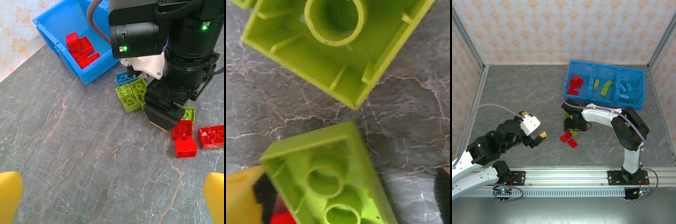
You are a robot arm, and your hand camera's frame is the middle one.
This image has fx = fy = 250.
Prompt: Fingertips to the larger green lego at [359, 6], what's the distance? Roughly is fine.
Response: Roughly 6 centimeters.

